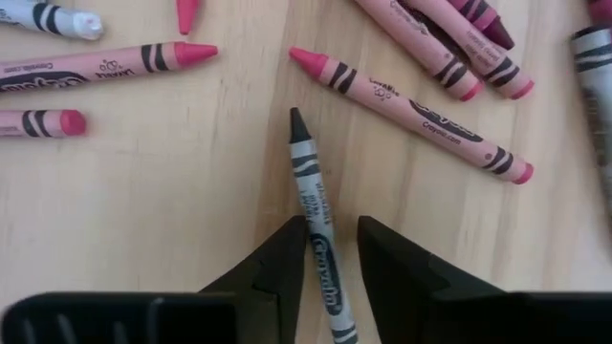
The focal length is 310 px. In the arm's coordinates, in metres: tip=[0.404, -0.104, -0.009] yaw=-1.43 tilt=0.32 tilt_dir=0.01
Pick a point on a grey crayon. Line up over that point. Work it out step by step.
Grey crayon: at (316, 225)
Where the gripper would land: (335, 226)
Gap right in the picture ~ -0.008 m
Gap up in the picture ~ 0.003 m
Picture right, in the arm's axes = (cos(yaw), sin(yaw)) = (cos(-1.43), sin(-1.43)) = (0.140, -0.990)
Picture up, in the arm's axes = (-sin(yaw), cos(yaw)) = (0.990, 0.140)
Move = gap right * picture right + gap up * picture up = -0.008 * (0.140, -0.990) + 0.003 * (0.990, 0.140) = (0.002, 0.008) m
Target = tip + move = (0.404, -0.104) + (0.002, 0.008) = (0.406, -0.096) m
Distance to move = sqrt(0.002**2 + 0.008**2) = 0.008 m
Lined up before the move (within 0.02 m)? 0.008 < 0.02, so yes
